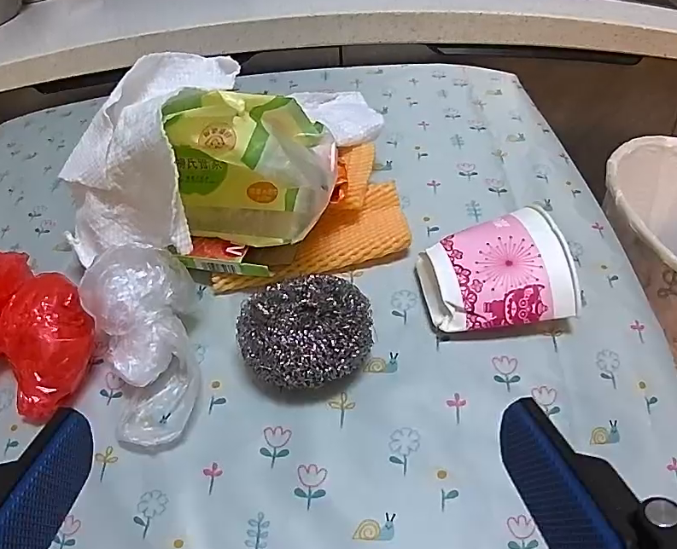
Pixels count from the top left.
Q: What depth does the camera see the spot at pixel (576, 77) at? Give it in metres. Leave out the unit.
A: 0.613
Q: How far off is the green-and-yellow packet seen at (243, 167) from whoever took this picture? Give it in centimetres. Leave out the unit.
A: 29.1
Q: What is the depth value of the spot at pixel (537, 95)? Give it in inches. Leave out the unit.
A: 25.0
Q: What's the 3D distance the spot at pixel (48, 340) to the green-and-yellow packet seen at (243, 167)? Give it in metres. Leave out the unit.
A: 0.154
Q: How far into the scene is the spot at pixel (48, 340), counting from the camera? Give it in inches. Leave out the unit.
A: 10.7
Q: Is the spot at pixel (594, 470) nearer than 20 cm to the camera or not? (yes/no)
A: yes
